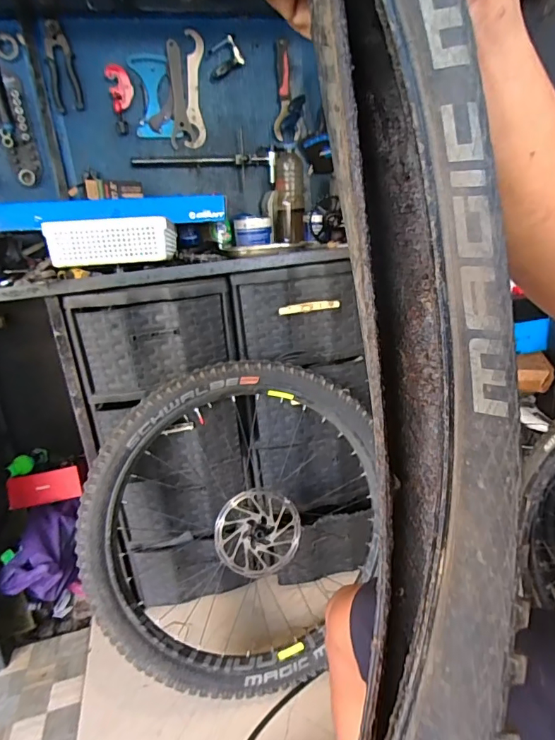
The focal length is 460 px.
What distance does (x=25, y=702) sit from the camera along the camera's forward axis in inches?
38.65

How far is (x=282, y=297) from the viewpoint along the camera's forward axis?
3.418ft

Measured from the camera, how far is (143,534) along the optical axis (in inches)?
43.66

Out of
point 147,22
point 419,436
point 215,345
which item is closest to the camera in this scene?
point 419,436

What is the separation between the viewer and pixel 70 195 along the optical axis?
1.127 m

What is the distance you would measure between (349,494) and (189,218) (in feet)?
2.575

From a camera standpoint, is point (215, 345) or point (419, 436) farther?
point (215, 345)

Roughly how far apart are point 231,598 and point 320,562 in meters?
0.254

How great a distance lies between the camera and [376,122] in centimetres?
23.1

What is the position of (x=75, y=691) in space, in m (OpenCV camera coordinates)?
(-0.438, 0.697, 1.001)

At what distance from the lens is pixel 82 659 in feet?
3.529

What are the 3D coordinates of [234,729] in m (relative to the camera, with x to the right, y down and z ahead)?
(-0.086, 0.709, 0.913)

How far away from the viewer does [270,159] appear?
1.293 m

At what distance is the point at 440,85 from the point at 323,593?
1.146 meters

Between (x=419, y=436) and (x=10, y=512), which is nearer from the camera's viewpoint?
(x=419, y=436)

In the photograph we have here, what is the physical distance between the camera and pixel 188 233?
4.059ft

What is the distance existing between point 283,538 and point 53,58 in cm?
121.3

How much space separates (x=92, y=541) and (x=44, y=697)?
425 mm

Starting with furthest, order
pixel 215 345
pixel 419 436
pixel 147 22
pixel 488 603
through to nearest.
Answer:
1. pixel 147 22
2. pixel 215 345
3. pixel 419 436
4. pixel 488 603

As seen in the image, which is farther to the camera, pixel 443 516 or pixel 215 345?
pixel 215 345

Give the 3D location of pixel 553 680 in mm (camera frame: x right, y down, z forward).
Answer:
(250, 281, 419)

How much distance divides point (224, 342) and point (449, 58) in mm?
862

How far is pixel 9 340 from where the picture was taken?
1.272m
